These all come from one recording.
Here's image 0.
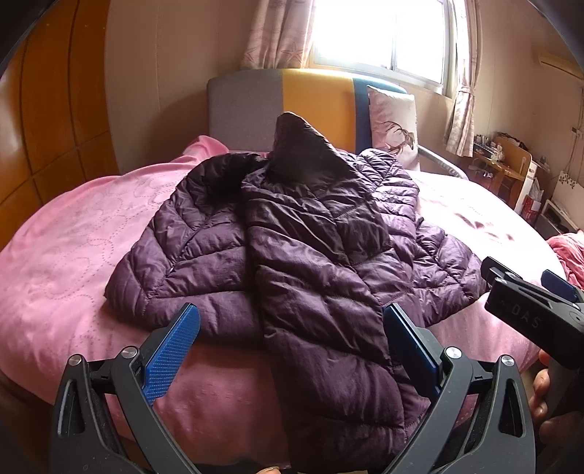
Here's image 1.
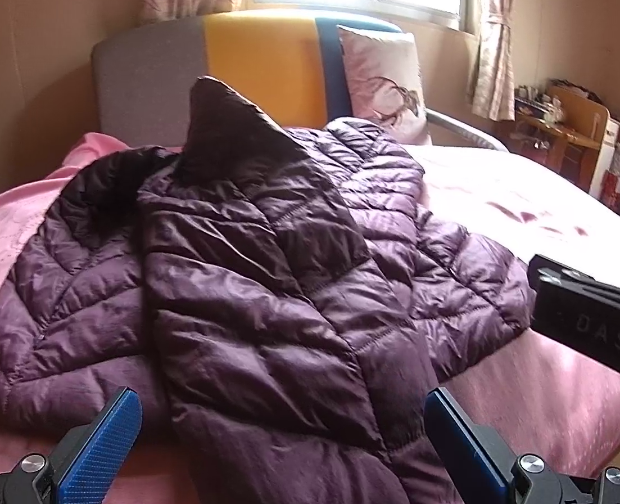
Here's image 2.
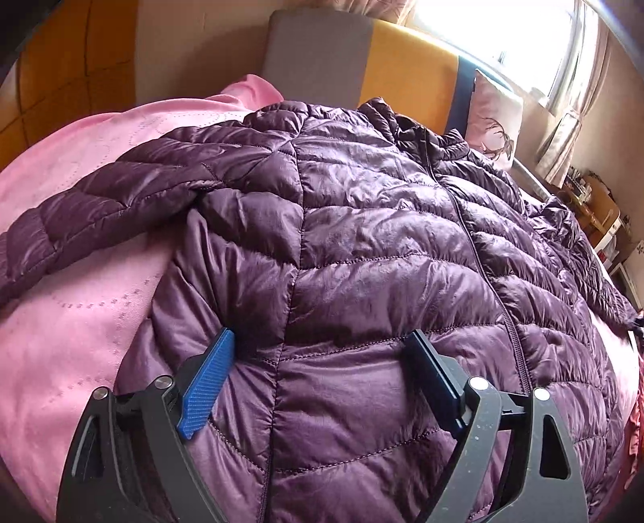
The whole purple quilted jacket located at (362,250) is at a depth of 15 cm.
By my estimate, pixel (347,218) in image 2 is 16 cm from the camera.
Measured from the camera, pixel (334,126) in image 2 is 25 cm away.
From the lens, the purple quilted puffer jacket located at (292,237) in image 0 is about 25 cm away.
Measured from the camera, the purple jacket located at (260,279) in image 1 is 23 cm away.
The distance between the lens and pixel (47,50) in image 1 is 95 cm.
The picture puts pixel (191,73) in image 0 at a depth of 102 cm.
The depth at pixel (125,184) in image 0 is 51 cm.
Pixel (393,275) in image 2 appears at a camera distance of 14 cm.
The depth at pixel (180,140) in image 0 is 126 cm.
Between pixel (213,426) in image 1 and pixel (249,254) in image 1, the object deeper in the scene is pixel (249,254) in image 1.
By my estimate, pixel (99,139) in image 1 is 89 cm from the camera.
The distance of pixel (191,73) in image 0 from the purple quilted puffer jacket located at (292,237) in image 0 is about 148 cm.
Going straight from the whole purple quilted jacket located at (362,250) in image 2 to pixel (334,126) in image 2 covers 19 cm.
